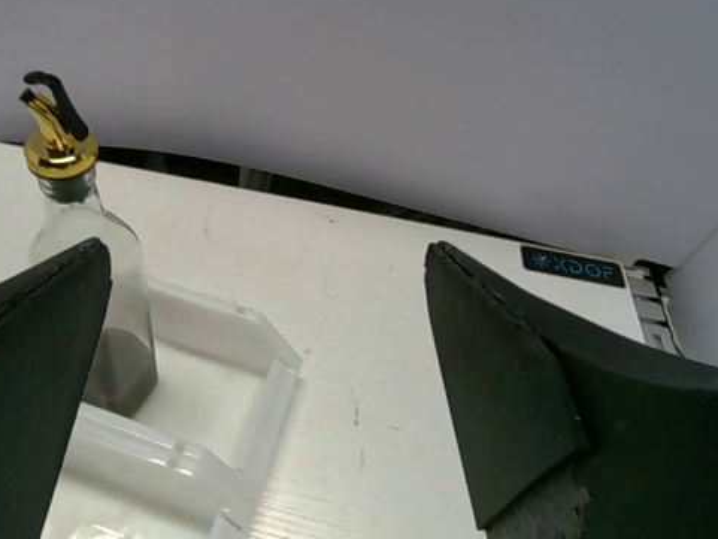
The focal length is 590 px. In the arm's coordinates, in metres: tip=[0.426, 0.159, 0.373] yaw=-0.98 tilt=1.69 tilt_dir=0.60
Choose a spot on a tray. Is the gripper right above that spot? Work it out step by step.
Tray: pixel (179, 471)
Where the gripper would land: below the picture
Gap right in the picture ≈ -0.041 m
Gap up in the picture ≈ 0.046 m
Picture right, in the arm's axes = (cos(yaw), sin(yaw)) = (cos(-0.98), sin(-0.98)) = (0.557, -0.830)
Picture up, in the arm's axes = (-sin(yaw), cos(yaw)) = (0.830, 0.557)
Move = gap right · picture right + gap up · picture up = -0.041 · (0.557, -0.830) + 0.046 · (0.830, 0.557) = (0.015, 0.060) m
Goal = tip + move = (0.426, 0.159) + (0.015, 0.060) = (0.441, 0.219) m
Distance to move = √(0.015² + 0.060²) = 0.062 m
Lined up (within 0.02 m)? 0.062 ≥ 0.02, so no
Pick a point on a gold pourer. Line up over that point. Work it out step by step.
Gold pourer: pixel (60, 151)
Where the gripper would land: below the picture
Gap right in the picture ≈ -0.101 m
Gap up in the picture ≈ 0.121 m
Picture right, in the arm's axes = (cos(yaw), sin(yaw)) = (cos(-0.98), sin(-0.98)) = (0.557, -0.830)
Picture up, in the arm's axes = (-sin(yaw), cos(yaw)) = (0.830, 0.557)
Move = gap right · picture right + gap up · picture up = -0.101 · (0.557, -0.830) + 0.121 · (0.830, 0.557) = (0.044, 0.151) m
Goal = tip + move = (0.426, 0.159) + (0.044, 0.151) = (0.470, 0.310) m
Distance to move = √(0.044² + 0.151²) = 0.157 m
Lined up already (within 0.02 m)? 0.157 ≥ 0.02, so no
